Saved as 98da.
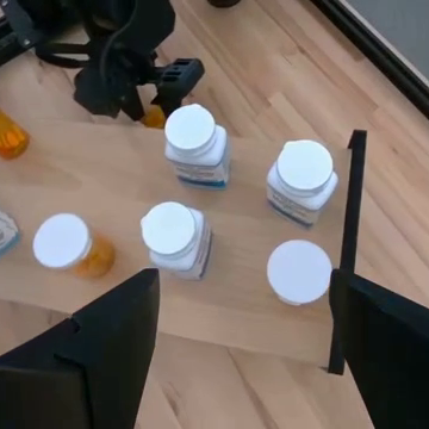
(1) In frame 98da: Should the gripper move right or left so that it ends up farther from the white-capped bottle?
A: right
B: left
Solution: B: left
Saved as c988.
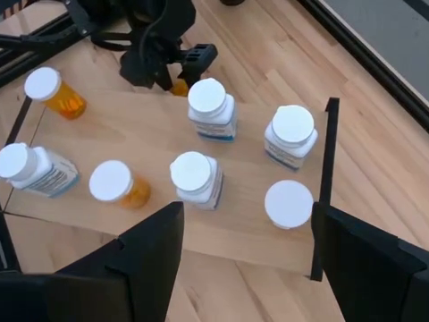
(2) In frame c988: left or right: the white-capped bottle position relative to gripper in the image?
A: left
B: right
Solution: B: right
